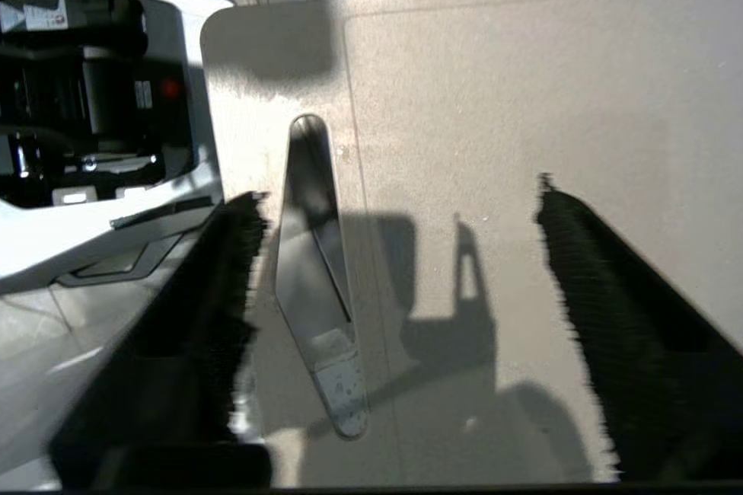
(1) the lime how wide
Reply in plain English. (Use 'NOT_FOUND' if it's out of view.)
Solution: NOT_FOUND
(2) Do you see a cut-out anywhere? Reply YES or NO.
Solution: YES
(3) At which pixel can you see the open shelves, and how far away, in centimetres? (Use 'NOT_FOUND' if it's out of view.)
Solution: NOT_FOUND
